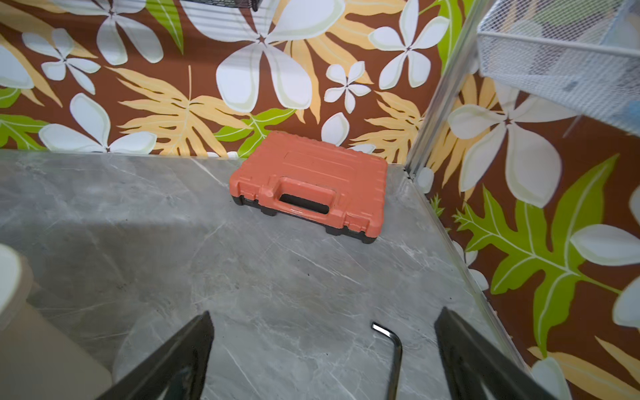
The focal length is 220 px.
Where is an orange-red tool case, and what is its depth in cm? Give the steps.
Pixel: (316, 181)
Endpoints: (242, 164), (384, 203)
Size in pixels = sqrt((384 - 242)^2 + (203 - 164)^2) = 147 px
Actual size ≈ 26.0 cm
Distance = focal length * actual size / size in pixels = 220 * 26.0 / 147 = 38.9 cm
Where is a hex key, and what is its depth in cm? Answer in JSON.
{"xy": [394, 378], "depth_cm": 25.8}
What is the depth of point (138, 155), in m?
0.513
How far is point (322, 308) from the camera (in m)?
0.305
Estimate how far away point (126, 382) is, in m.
0.064
